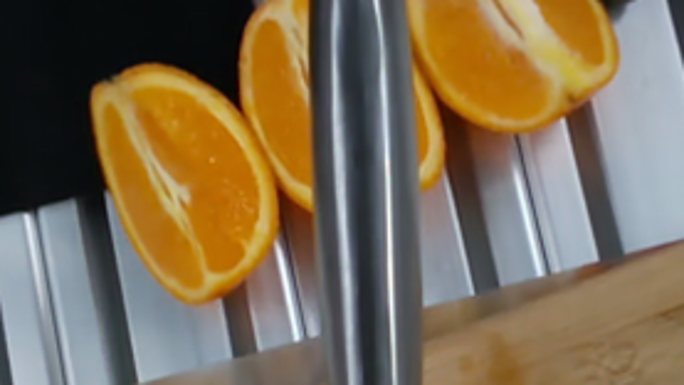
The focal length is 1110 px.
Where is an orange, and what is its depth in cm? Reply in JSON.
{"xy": [191, 181], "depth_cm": 33.5}
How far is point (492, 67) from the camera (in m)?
0.333
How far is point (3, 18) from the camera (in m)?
0.377
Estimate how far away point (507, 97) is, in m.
0.333
